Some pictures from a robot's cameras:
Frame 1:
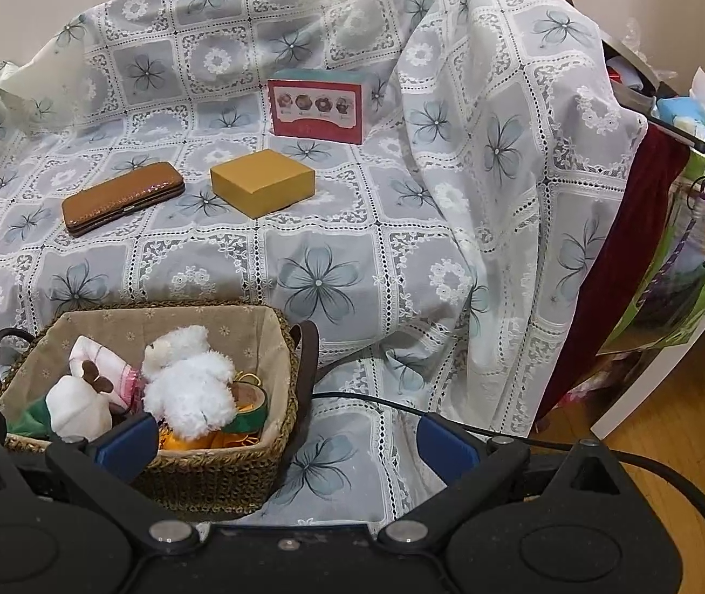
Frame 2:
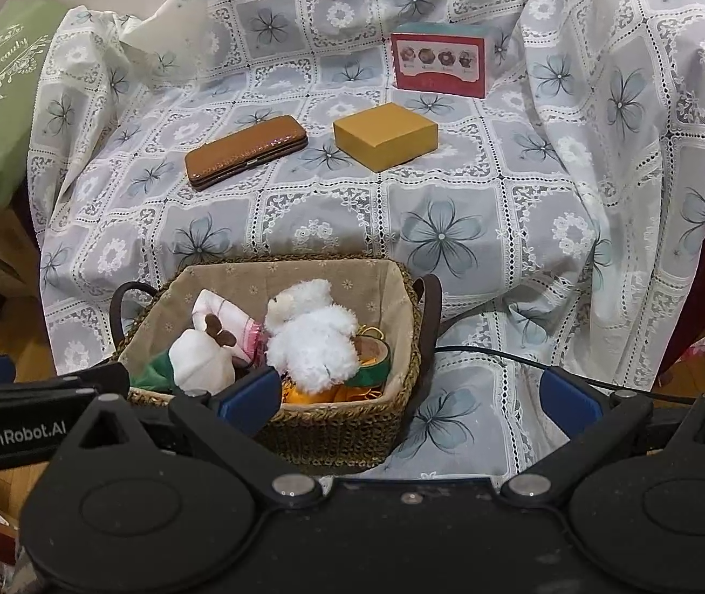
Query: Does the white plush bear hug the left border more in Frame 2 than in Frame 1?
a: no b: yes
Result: a
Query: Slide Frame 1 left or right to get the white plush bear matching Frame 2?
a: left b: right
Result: b
